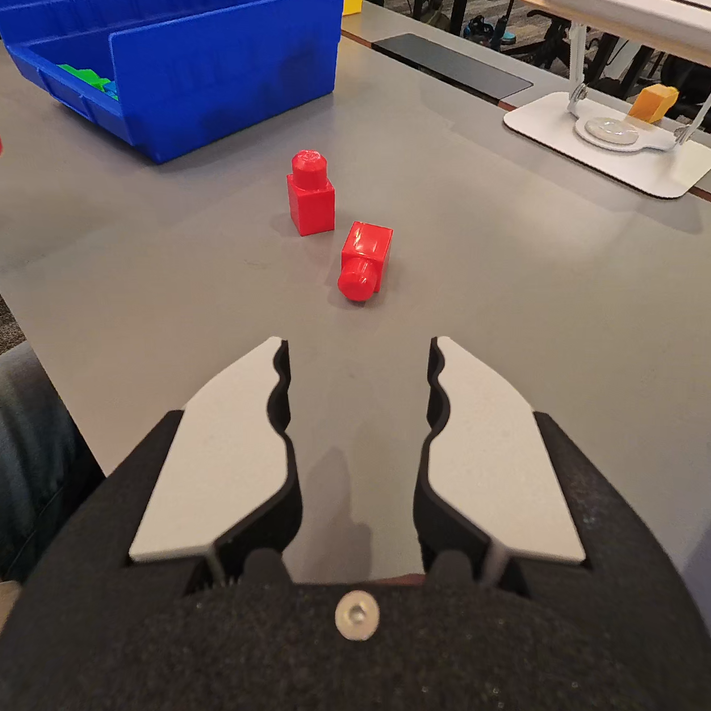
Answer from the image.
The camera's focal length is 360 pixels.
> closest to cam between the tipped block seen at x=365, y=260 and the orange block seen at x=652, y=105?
the tipped block
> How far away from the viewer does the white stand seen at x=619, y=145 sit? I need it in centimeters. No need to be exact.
43 cm
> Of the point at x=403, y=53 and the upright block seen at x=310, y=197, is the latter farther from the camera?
no
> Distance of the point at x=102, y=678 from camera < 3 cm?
no
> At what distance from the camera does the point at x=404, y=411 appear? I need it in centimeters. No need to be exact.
22 cm
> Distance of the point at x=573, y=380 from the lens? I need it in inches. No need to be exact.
10 in
